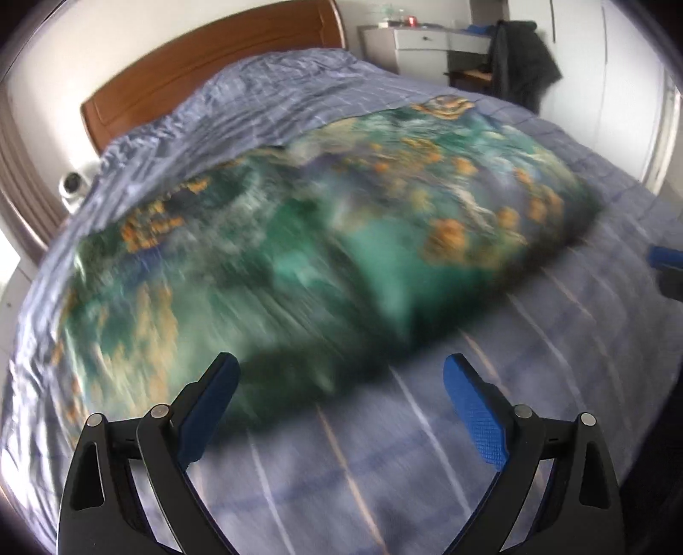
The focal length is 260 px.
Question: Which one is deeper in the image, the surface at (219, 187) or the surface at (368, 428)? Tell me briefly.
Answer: It would be the surface at (219, 187).

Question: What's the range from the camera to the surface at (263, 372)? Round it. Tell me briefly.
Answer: 13 cm or so.

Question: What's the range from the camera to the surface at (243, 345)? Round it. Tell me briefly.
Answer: Looks like 13 cm.

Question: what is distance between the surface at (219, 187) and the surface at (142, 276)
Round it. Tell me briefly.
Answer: Around 11 cm.

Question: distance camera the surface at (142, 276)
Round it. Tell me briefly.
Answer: Looks like 17 cm.

